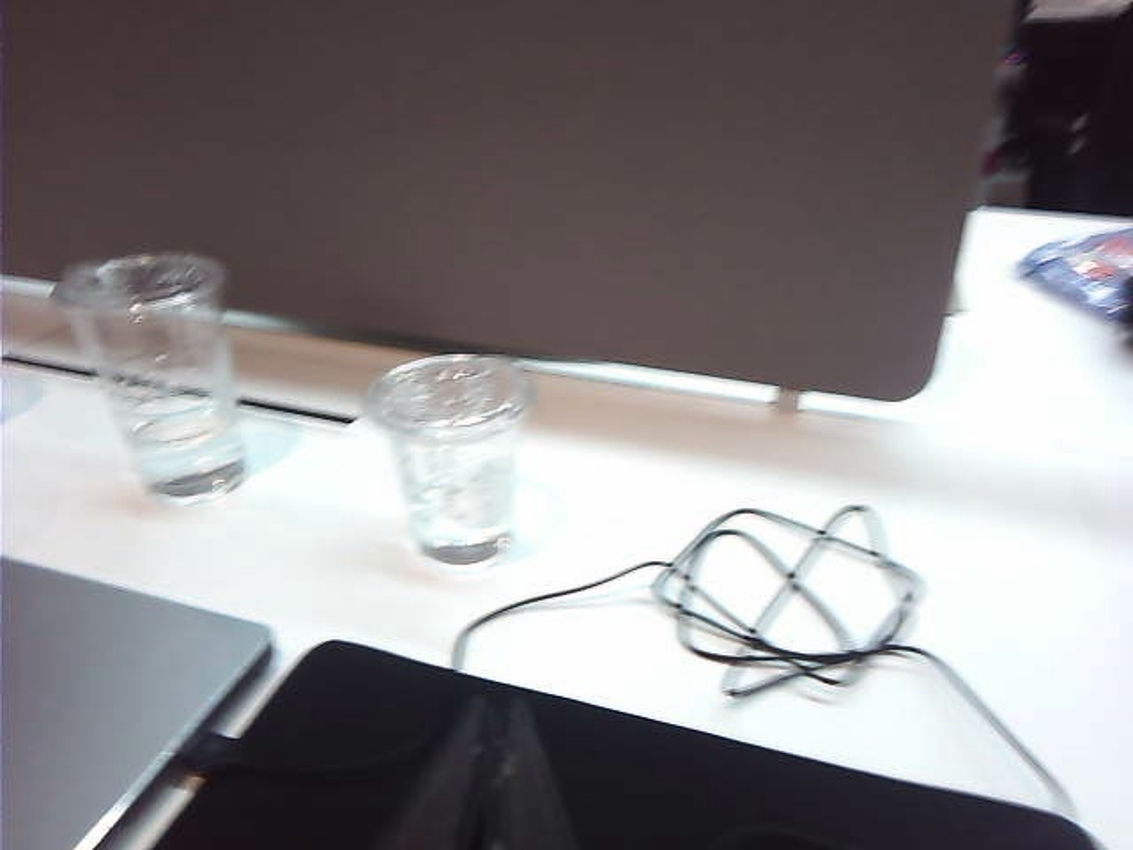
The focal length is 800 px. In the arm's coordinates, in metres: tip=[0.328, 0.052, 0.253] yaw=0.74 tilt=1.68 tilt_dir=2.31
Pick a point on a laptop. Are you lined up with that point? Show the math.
Laptop: at (112, 672)
Where the gripper would land if lowered vertically: below the image
Offset right in the image ≈ -0.209 m
Offset up in the image ≈ 0.221 m
Image right, in the arm's axes = (cos(yaw), sin(yaw)) = (cos(0.74), sin(0.74)) = (0.738, 0.674)
Image up, in the arm's axes = (-sin(yaw), cos(yaw)) = (-0.674, 0.738)
Move = offset right × image right + offset up × image up = -0.209 × (0.738, 0.674) + 0.221 × (-0.674, 0.738) = (-0.303, 0.022) m
Goal = tip + move = (0.328, 0.052) + (-0.303, 0.022) = (0.025, 0.074) m
Length of the move = √((-0.303)² + 0.022²) = 0.304 m
Lined up (within 0.02 m)? 0.304 ≥ 0.02, so no
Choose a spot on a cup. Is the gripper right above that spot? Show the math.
Cup: at (144, 314)
Where the gripper would land if lowered vertically: below the image
Offset right in the image ≈ -0.241 m
Offset up in the image ≈ 0.368 m
Image right, in the arm's axes = (cos(yaw), sin(yaw)) = (cos(0.74), sin(0.74)) = (0.738, 0.674)
Image up, in the arm's axes = (-sin(yaw), cos(yaw)) = (-0.674, 0.738)
Move = offset right × image right + offset up × image up = -0.241 × (0.738, 0.674) + 0.368 × (-0.674, 0.738) = (-0.426, 0.109) m
Goal = tip + move = (0.328, 0.052) + (-0.426, 0.109) = (-0.098, 0.161) m
Length of the move = √((-0.426)² + 0.109²) = 0.440 m
Lined up (within 0.02 m)? 0.440 ≥ 0.02, so no
